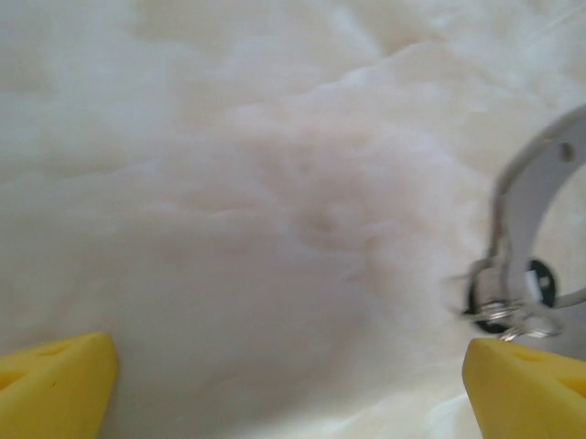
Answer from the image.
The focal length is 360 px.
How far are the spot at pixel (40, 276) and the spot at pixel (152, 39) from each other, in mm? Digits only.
78
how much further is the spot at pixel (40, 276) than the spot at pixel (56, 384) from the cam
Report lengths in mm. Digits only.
22
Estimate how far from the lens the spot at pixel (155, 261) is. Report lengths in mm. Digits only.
104
